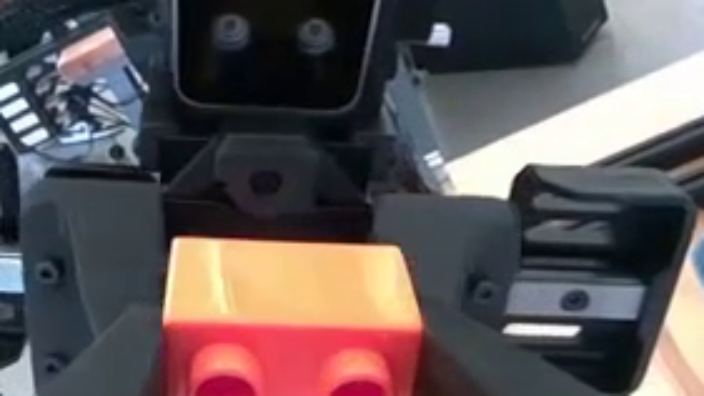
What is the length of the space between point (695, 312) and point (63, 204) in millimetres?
458

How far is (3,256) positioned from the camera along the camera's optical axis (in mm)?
180

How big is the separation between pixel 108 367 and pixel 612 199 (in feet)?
0.506

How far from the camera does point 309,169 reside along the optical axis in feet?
0.551

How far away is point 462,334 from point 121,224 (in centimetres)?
8.0

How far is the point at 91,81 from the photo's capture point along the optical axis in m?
1.767

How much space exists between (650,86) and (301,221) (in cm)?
63.3

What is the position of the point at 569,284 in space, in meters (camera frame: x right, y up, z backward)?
(0.052, -0.021, -0.209)

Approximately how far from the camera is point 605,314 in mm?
212

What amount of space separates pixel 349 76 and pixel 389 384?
9.1 cm

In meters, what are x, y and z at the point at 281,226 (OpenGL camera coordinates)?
(-0.015, -0.006, -0.164)

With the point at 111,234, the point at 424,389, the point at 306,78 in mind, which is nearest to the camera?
the point at 424,389

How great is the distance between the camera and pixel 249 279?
3.96 inches

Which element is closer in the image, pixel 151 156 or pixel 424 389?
pixel 424 389

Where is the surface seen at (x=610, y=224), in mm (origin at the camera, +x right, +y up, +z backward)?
(61, -6, -208)

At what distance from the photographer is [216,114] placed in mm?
173

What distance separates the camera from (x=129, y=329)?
0.090 metres

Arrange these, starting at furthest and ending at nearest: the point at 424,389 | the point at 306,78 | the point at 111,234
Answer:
the point at 306,78 > the point at 111,234 > the point at 424,389

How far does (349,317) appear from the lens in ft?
0.319

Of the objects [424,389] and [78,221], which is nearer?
[424,389]

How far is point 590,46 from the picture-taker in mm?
2607

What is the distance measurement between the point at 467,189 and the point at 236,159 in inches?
21.91
